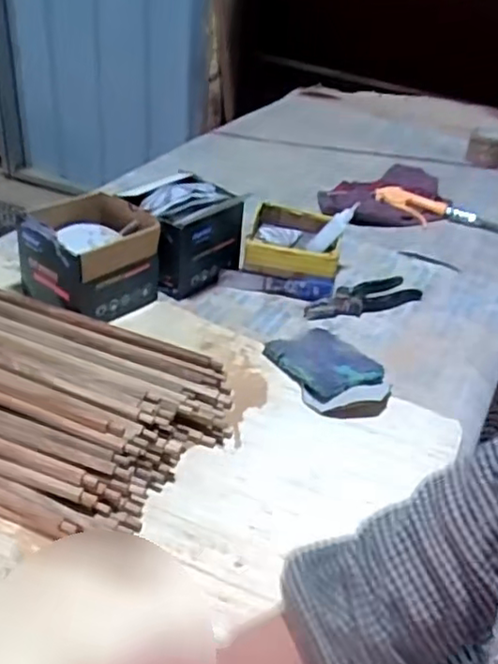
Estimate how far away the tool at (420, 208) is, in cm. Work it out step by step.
Edges: (375, 190), (474, 223)
True size across the view ≈ 19.4 cm
Size in pixels = sqrt((474 - 375)^2 + (223 - 190)^2) = 104 px
Focal length ≈ 660 px
Depth = focal length * true size / size in pixels = 660 * 19.4 / 104 = 123.1 cm
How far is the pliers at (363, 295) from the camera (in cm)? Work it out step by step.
Edges: (303, 313), (421, 291)
True size across the view ≈ 17.5 cm
Size in pixels = sqrt((421 - 303)^2 + (313 - 291)^2) = 120 px
Depth = focal length * true size / size in pixels = 660 * 17.5 / 120 = 96.2 cm
